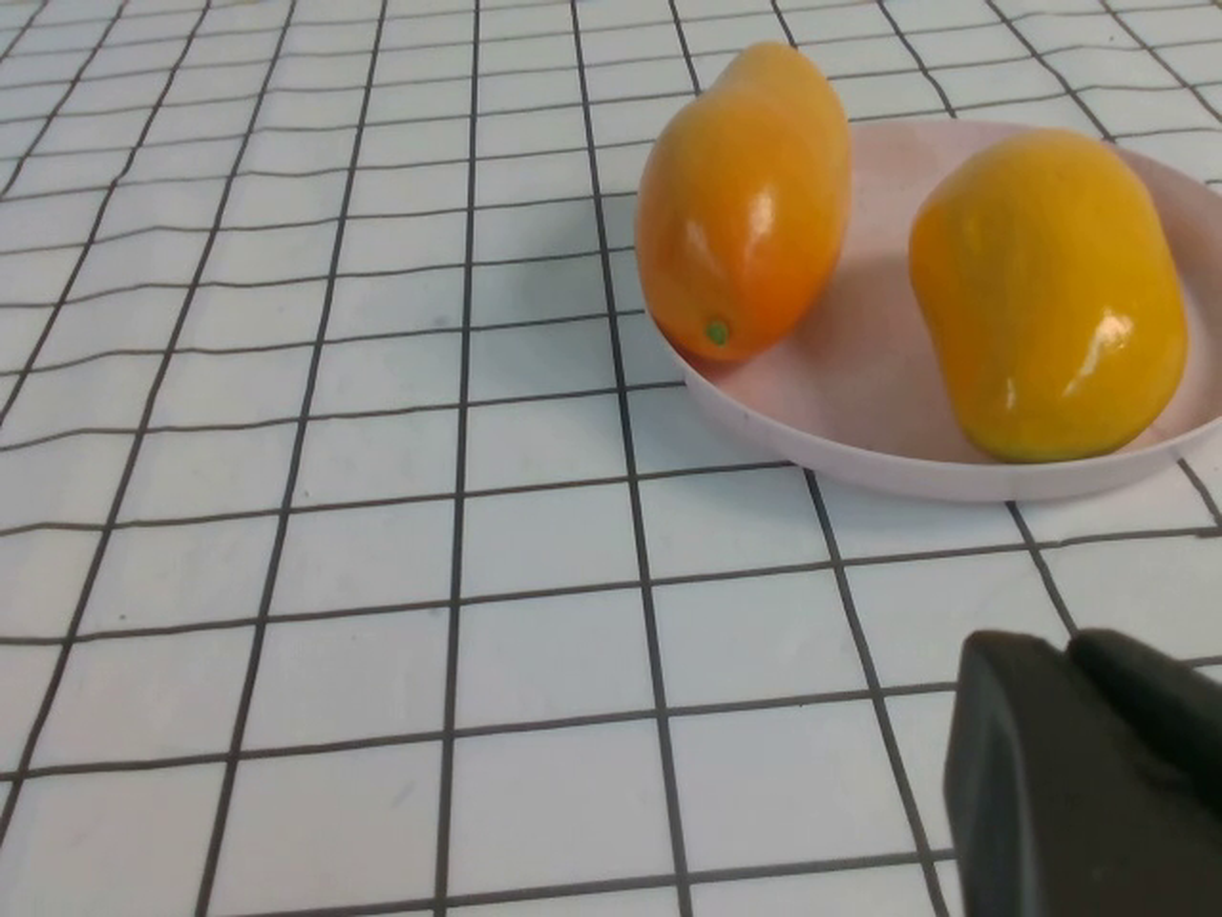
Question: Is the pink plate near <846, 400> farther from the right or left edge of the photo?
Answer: Left

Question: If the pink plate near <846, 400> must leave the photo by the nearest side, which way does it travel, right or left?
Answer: Right

